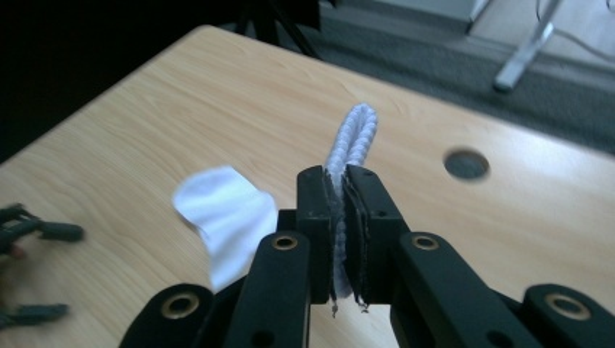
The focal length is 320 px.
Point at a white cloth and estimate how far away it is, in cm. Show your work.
Location: (229, 209)
Endpoints: (200, 235), (273, 203)
Apparent span = sqrt((273 - 200)**2 + (235 - 203)**2) = 80 px
Physical span ~ 8.9 cm
Distance = focal length * physical span / apparent span = 320 * 8.9 / 80 = 35.6 cm
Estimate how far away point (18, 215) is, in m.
0.364
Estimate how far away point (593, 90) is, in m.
1.198
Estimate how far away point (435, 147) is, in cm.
38.3
